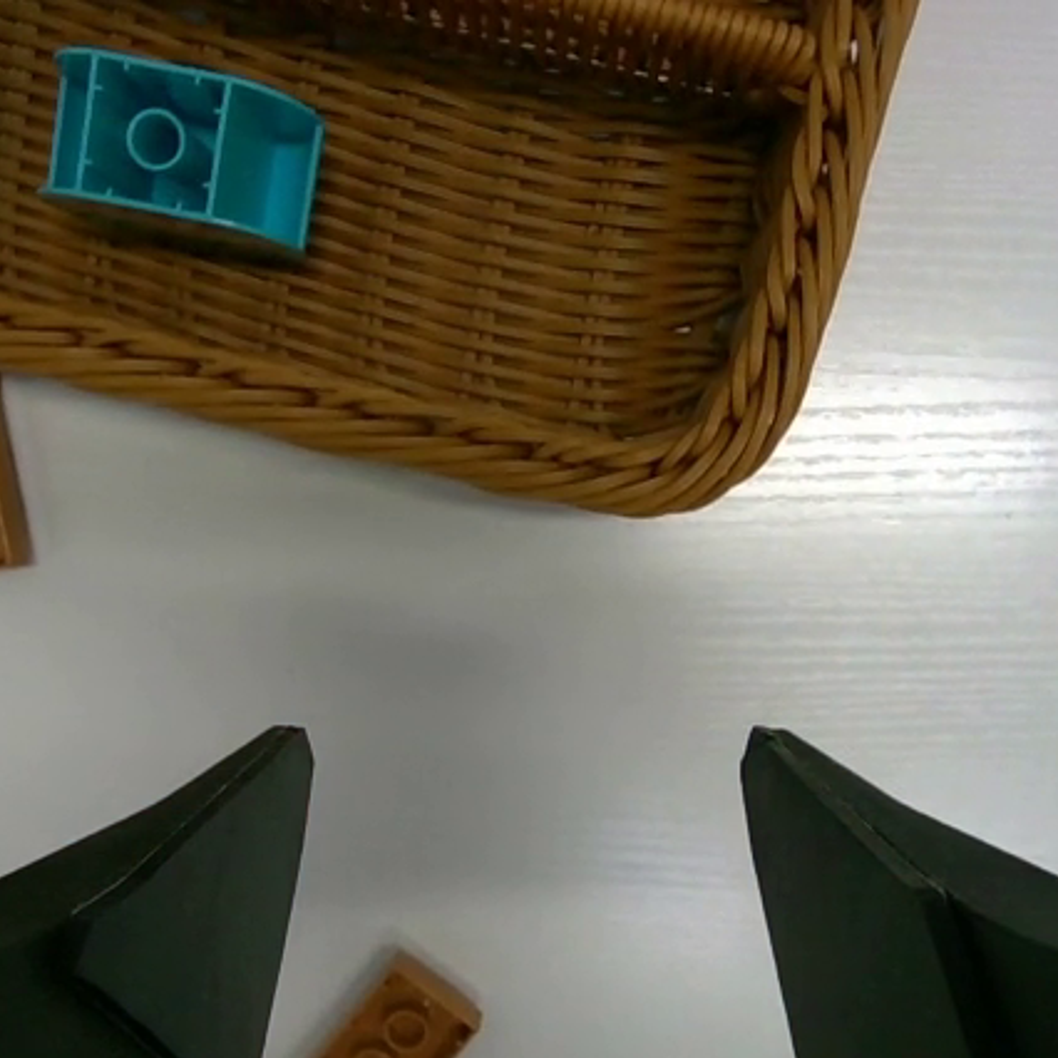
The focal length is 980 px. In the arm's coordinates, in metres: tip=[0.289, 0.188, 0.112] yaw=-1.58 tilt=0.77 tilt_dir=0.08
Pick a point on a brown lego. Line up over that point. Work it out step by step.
Brown lego: at (401, 1041)
Spot straight below the gripper: (569, 646)
Offset right in the picture ≈ -0.050 m
Offset up in the picture ≈ -0.115 m
Picture right, in the arm's axes = (cos(yaw), sin(yaw)) = (cos(-1.58), sin(-1.58)) = (-0.009, -1.000)
Picture up, in the arm's axes = (-sin(yaw), cos(yaw)) = (1.000, -0.009)
Move = offset right × picture right + offset up × picture up = -0.050 × (-0.009, -1.000) + (-0.115) × (1.000, -0.009) = (-0.115, 0.051) m
Target = tip + move = (0.289, 0.188) + (-0.115, 0.051) = (0.174, 0.239) m
Distance to move = √((-0.115)² + 0.051²) = 0.126 m
Lined up to begin with (within 0.02 m)? 0.126 ≥ 0.02, so no
